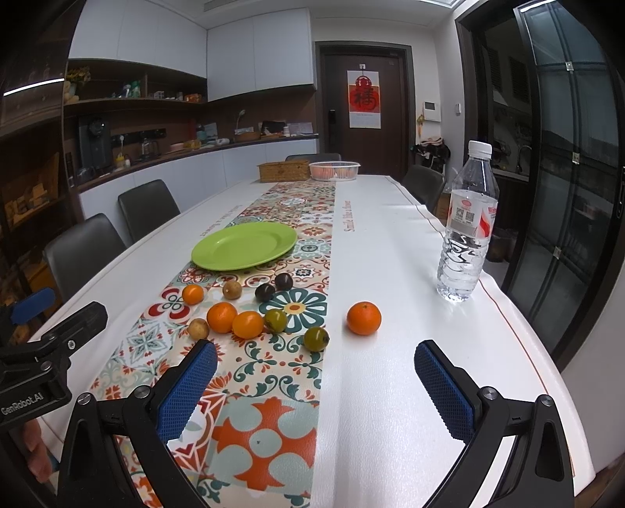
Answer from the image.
1. Which is farther away in this picture, the smaller orange at pixel (248, 325) or the plate at pixel (250, 244)?
Options: the smaller orange | the plate
the plate
2. how wide would u say the green round fruit at pixel (315, 337) is
Options: 3.9 cm | 2.7 cm
2.7 cm
3. How far should the jaws open to grab the orange fruit at pixel (363, 316)?
Options: 3.9 cm | 2.7 cm
3.9 cm
